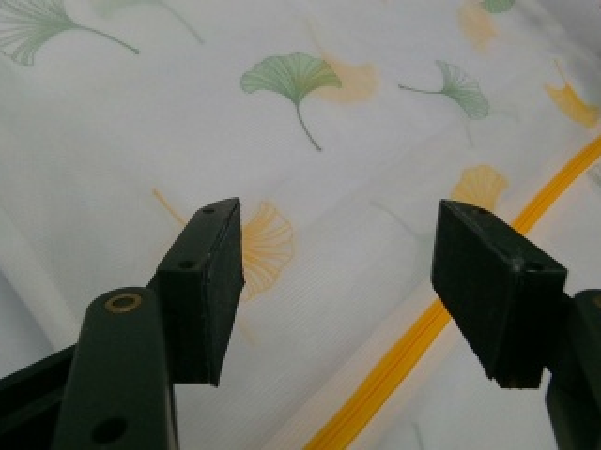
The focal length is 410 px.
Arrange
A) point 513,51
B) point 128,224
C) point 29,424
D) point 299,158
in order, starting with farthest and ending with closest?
point 513,51 → point 299,158 → point 128,224 → point 29,424

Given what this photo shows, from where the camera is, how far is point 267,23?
23.0 centimetres

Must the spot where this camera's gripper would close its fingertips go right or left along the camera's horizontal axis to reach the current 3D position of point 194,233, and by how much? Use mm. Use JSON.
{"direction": "left", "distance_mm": 32}

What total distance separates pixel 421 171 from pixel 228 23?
13.2 centimetres

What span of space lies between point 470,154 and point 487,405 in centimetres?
13.4

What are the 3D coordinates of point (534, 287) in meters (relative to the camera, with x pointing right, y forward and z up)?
(0.041, 0.072, -0.011)

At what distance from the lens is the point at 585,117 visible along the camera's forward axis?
285mm

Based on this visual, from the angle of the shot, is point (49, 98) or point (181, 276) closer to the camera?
point (181, 276)

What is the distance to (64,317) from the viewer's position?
14.5 centimetres

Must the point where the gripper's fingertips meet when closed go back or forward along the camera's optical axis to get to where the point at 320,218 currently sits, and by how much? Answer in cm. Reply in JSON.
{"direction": "forward", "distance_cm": 7.9}

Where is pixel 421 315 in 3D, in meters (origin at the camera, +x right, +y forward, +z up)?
(0.055, 0.186, -0.042)

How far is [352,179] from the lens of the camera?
20.4cm

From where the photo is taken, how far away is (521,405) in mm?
183

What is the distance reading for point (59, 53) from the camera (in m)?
0.184

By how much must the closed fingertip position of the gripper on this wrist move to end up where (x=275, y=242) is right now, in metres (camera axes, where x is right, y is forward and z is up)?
(-0.020, 0.068, -0.006)

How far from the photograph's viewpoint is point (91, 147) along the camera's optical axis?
0.172 metres

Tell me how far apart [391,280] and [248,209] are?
0.240ft

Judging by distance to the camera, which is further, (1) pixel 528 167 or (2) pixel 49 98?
(1) pixel 528 167

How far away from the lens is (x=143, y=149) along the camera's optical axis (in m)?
0.179

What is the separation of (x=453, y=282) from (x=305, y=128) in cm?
13.4

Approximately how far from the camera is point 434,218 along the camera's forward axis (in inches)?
8.25

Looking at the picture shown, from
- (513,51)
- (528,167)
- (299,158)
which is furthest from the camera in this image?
(513,51)

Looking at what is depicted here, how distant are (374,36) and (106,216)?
0.625 ft

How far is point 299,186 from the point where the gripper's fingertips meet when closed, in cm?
8.5

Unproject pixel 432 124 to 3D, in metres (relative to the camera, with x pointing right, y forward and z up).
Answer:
(0.077, 0.236, 0.058)

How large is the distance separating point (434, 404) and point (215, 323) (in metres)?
0.131
